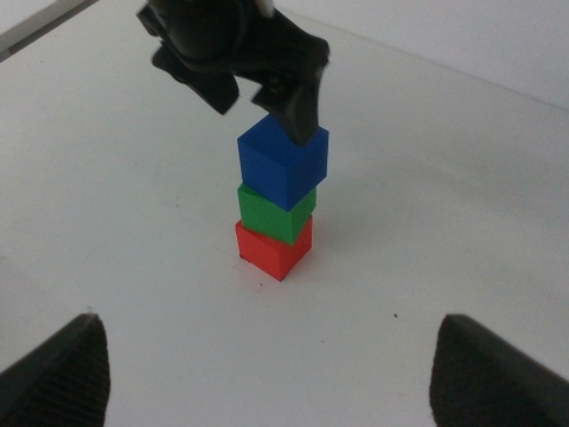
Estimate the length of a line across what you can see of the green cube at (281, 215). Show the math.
True size ≈ 5.7 cm
Endpoints: (240, 212), (308, 217)
Apparent size = √((308 − 240)² + (217 − 212)²) = 68 px
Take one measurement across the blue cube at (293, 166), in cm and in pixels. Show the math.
True size ≈ 6.9 cm
Endpoints: (239, 153), (325, 174)
Apparent size = √((325 − 239)² + (174 − 153)²) = 89 px
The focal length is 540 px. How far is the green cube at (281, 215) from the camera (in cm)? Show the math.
Depth = focal length × true size ÷ apparent size = 540 × 5.7 ÷ 68 = 45.3 cm
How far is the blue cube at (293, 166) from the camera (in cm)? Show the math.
Depth = focal length × true size ÷ apparent size = 540 × 6.9 ÷ 89 = 41.9 cm
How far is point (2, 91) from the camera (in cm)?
69.1
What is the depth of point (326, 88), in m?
0.649
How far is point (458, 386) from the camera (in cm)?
10.6
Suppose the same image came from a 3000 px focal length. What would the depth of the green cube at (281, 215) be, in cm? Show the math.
Depth = focal length × true size ÷ apparent size = 3000 × 5.7 ÷ 68 = 251.5 cm
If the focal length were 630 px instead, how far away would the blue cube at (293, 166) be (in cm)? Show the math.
Depth = focal length × true size ÷ apparent size = 630 × 6.9 ÷ 89 = 48.8 cm
